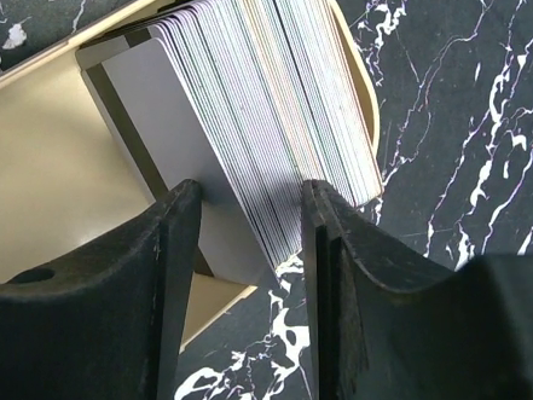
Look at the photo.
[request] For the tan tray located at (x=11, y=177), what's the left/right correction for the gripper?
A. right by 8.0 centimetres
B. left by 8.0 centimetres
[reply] B
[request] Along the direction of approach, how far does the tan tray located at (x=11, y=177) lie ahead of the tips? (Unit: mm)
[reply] 9 millimetres
